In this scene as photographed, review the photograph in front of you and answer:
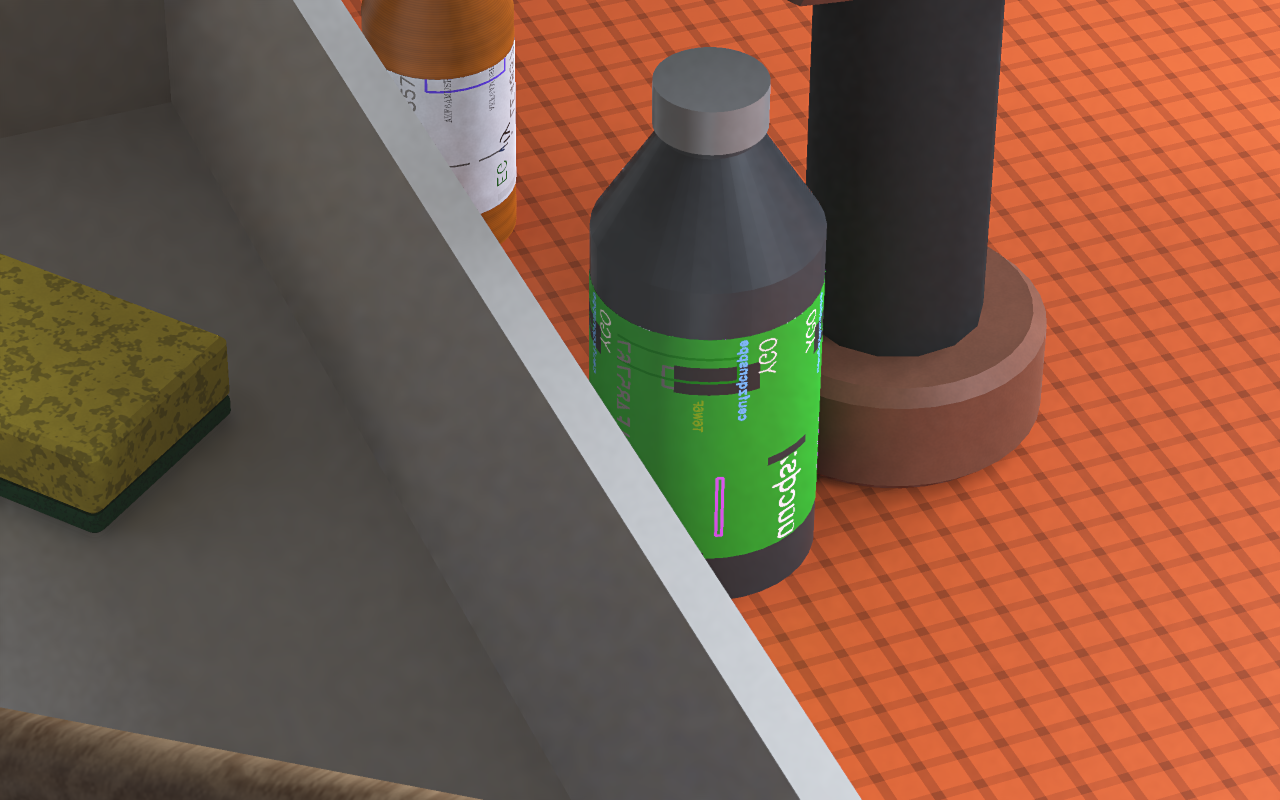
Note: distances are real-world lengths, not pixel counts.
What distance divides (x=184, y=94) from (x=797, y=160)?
18.9 centimetres

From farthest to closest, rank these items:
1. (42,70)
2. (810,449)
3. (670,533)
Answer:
1. (42,70)
2. (810,449)
3. (670,533)

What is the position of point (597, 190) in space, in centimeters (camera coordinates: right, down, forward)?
(-1.3, -6.4, 129.3)

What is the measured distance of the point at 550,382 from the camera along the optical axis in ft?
3.348

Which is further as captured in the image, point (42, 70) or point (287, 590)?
point (42, 70)

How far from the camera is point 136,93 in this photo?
4.322ft

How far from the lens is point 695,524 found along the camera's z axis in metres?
1.125

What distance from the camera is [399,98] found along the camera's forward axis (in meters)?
1.117

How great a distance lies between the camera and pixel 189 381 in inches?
46.15

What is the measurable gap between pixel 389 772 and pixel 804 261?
0.168 meters

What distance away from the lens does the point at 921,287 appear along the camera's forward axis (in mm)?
1156

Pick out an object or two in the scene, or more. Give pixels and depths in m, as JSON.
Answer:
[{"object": "bottle", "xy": [715, 317], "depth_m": 1.083}]

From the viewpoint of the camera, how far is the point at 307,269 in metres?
1.208

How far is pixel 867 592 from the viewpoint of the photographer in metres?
1.145

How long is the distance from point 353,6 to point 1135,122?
25.5 centimetres

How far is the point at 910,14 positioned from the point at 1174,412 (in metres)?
0.170

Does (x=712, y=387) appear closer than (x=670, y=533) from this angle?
No

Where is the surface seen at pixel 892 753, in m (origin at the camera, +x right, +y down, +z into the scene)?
(0.065, 0.091, 1.094)
